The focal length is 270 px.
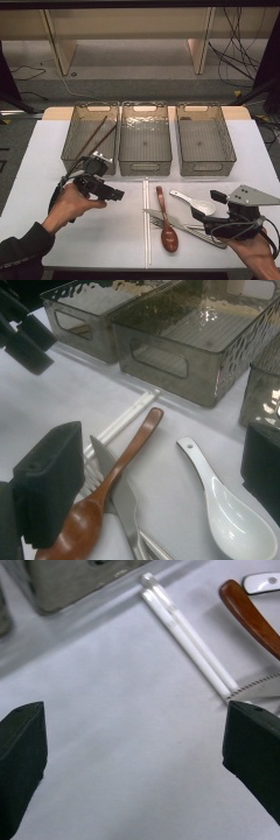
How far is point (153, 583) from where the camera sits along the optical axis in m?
0.195

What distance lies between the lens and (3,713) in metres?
0.154

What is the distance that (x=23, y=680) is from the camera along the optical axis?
16.1 centimetres

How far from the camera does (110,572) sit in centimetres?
17.4

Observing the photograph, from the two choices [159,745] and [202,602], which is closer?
[159,745]

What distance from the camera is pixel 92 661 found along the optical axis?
17.5cm

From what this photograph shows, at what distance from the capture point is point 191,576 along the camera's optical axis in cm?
20.9

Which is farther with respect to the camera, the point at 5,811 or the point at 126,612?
the point at 126,612

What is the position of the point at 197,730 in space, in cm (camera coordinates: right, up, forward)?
(3.9, -2.1, 18.5)

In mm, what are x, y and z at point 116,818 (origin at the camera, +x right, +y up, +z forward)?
(-14, -72, 160)

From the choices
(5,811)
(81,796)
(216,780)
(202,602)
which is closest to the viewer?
(5,811)

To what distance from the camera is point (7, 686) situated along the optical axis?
15.7 centimetres

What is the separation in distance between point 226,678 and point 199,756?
0.197ft

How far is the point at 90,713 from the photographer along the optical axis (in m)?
0.168

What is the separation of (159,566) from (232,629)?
0.241 feet

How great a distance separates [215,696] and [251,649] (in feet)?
0.162

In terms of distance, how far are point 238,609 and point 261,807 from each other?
0.443 feet

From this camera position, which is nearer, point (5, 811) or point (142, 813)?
point (5, 811)

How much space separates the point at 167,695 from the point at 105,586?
8.9cm

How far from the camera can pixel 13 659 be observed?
0.161m

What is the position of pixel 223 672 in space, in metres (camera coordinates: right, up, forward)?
(0.059, 0.020, 0.198)

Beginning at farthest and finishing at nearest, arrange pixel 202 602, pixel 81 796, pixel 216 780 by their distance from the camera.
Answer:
pixel 202 602 → pixel 216 780 → pixel 81 796

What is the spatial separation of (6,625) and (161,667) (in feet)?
0.341
